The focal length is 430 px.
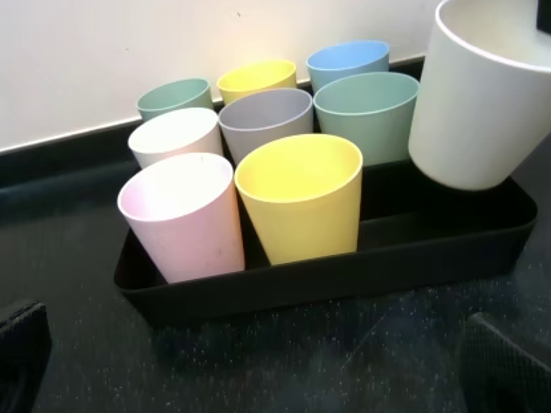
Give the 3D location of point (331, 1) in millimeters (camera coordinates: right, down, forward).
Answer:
(56, -208, 441)

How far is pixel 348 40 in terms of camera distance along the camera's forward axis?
464 mm

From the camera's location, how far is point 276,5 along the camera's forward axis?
0.438 m

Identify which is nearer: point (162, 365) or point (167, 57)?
point (162, 365)

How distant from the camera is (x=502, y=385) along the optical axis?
84 millimetres

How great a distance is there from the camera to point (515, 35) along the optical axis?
0.238 meters

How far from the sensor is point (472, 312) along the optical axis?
0.847ft

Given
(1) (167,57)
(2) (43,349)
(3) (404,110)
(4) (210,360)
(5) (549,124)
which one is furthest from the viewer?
(1) (167,57)

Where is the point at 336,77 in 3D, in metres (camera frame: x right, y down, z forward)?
(0.054, -0.115, 0.390)

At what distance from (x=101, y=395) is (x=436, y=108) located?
9.93 inches

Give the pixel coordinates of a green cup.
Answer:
(367,113)

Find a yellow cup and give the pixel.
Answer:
(300, 201)

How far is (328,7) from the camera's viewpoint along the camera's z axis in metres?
0.444

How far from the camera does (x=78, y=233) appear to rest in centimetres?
39.8

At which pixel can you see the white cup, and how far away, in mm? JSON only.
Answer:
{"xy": [499, 88], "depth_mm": 207}

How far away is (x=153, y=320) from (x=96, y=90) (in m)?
0.305

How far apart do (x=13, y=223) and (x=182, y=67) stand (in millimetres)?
249

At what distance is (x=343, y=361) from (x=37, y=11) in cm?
43.6

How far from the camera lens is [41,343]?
0.302 feet

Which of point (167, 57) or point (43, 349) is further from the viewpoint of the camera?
point (167, 57)
